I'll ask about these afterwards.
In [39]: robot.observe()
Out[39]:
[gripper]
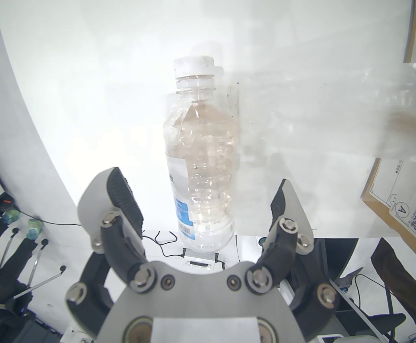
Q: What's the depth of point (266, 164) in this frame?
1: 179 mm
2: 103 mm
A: 1
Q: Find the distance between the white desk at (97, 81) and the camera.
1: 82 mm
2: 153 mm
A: 2
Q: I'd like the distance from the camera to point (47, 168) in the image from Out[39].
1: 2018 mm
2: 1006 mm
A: 2
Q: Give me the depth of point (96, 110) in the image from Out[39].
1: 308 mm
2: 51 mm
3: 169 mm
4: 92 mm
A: 3
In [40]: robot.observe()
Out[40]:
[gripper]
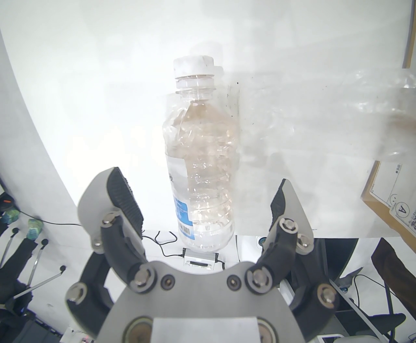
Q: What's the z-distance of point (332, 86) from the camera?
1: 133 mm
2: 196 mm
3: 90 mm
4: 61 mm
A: 1
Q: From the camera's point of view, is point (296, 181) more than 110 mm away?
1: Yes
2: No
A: 1
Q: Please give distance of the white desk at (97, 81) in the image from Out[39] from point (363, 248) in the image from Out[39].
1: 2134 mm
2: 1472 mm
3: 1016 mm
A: 3
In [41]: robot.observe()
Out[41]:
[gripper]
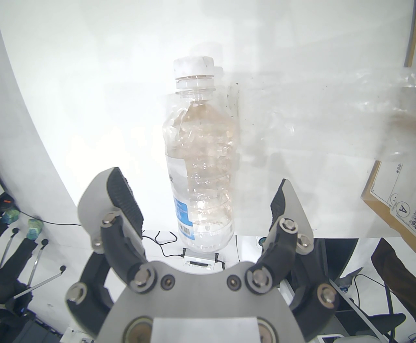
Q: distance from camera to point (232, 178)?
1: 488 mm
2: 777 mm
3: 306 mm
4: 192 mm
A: 4
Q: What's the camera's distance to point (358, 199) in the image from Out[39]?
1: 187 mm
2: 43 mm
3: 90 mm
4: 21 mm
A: 1
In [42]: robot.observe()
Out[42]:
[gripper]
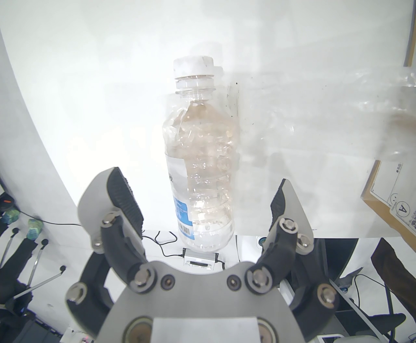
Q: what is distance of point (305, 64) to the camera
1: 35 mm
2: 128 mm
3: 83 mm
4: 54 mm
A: 2
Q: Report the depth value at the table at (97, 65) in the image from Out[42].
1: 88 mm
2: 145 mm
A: 2
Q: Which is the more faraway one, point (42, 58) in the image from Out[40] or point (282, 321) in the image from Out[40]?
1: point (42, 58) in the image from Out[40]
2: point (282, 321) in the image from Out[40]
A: 1
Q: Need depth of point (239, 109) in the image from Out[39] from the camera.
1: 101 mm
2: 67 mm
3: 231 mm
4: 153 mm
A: 4
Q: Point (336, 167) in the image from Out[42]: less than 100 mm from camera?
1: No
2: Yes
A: 1
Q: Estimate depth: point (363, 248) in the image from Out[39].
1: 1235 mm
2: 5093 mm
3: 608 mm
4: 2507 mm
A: 3
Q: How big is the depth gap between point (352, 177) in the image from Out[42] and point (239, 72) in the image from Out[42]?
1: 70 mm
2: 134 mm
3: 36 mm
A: 3
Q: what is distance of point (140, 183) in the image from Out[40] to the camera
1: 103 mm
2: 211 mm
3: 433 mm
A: 2
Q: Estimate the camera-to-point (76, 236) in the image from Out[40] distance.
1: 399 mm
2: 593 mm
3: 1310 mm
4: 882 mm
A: 3
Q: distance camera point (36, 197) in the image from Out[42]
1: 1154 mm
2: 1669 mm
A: 1
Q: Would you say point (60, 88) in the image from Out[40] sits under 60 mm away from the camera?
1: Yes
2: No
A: 2
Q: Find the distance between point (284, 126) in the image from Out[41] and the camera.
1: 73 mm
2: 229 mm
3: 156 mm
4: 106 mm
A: 3
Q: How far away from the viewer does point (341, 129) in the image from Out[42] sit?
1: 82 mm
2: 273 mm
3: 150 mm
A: 3
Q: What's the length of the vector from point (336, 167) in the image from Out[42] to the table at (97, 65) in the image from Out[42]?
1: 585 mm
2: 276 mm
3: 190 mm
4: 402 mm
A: 2
